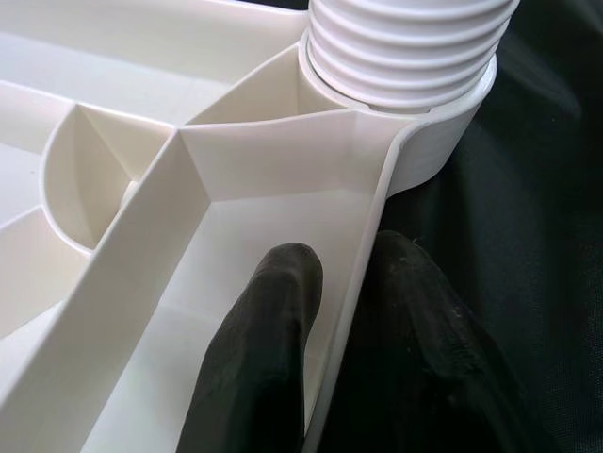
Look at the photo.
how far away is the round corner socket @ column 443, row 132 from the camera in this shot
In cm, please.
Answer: 10.7 cm.
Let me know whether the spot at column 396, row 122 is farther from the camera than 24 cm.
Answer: No.
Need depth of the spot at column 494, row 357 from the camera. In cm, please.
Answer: 5.9 cm.
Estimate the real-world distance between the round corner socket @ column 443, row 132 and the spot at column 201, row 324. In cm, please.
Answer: 9.3 cm.
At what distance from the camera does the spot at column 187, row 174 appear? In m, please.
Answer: 0.119 m.
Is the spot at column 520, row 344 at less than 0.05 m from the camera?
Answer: No.
